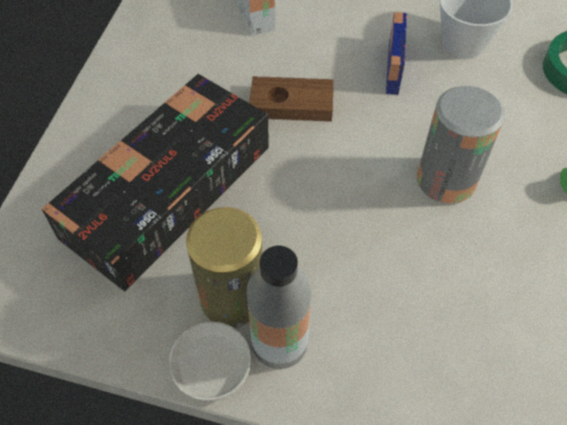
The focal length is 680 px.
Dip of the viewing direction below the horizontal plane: 57°
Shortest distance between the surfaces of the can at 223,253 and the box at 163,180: 58 millimeters
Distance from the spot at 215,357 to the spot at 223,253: 127 millimeters
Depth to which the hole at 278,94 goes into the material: 13 millimeters
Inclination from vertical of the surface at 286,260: 90°
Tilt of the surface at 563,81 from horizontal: 90°
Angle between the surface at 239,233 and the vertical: 90°
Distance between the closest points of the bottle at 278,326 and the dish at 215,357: 4 millimeters
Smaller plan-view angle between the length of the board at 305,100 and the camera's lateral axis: 3°
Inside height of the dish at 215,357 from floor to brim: 14 millimeters
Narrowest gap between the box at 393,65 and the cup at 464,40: 40 millimeters
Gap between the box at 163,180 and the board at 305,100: 22 millimeters
